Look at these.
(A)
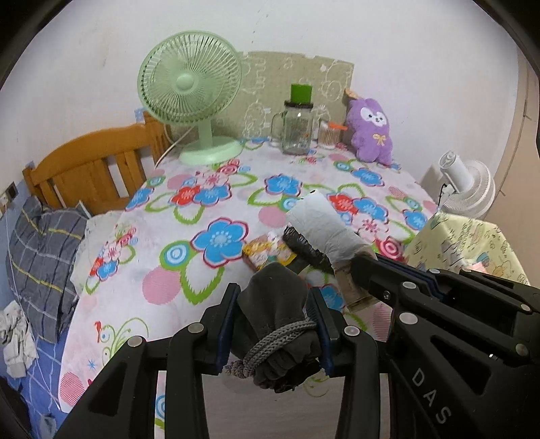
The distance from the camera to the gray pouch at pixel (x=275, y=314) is 9 centimetres.
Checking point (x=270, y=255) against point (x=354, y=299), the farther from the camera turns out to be point (x=270, y=255).
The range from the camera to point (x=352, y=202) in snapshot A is 37 centimetres.
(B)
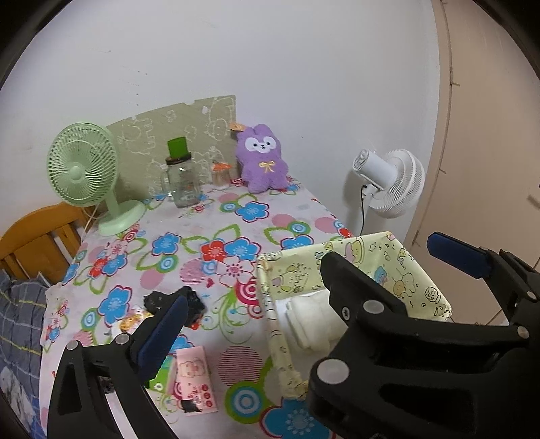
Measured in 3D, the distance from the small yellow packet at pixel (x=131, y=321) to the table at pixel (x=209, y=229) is 27 centimetres.
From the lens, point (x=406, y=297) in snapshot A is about 7 centimetres away.
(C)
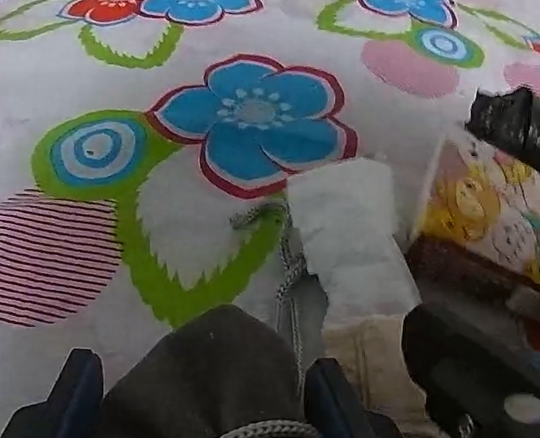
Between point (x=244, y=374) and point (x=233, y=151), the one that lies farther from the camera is point (x=233, y=151).
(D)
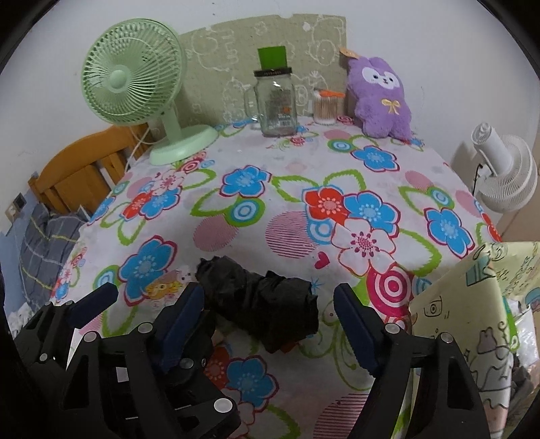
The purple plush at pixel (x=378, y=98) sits 31 centimetres from the camera.
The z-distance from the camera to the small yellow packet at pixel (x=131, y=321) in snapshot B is 23 centimetres.
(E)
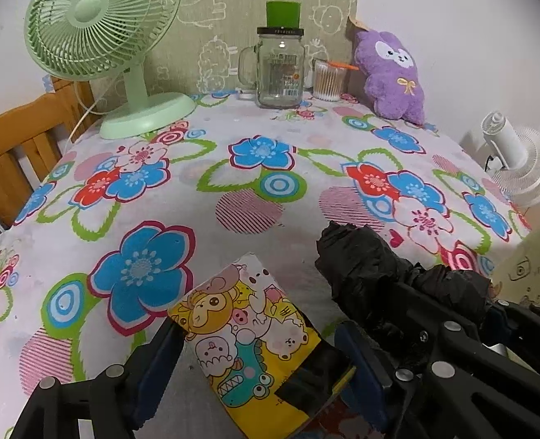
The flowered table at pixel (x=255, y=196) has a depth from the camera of 22 centimetres.
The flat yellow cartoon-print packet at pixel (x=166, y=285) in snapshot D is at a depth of 16 centimetres.
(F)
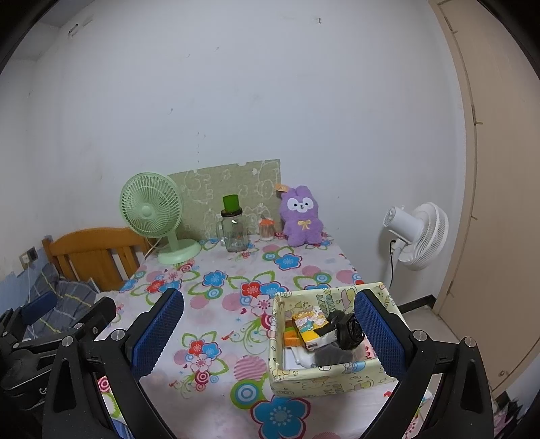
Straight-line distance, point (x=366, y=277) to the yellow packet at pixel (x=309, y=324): 81 centimetres.
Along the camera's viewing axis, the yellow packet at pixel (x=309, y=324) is 29 centimetres out.
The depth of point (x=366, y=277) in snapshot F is 96 centimetres.
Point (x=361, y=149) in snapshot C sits 20 centimetres from the camera.
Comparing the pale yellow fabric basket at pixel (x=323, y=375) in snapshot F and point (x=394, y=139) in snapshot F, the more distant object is point (x=394, y=139) in snapshot F.
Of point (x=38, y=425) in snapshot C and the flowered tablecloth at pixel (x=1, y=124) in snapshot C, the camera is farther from the flowered tablecloth at pixel (x=1, y=124) in snapshot C.
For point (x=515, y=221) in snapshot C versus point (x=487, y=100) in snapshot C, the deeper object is point (x=487, y=100) in snapshot C.
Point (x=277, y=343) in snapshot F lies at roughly 26 centimetres from the camera.
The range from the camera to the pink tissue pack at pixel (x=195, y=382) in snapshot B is 19 centimetres.
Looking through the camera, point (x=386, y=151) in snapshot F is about 73 centimetres away.
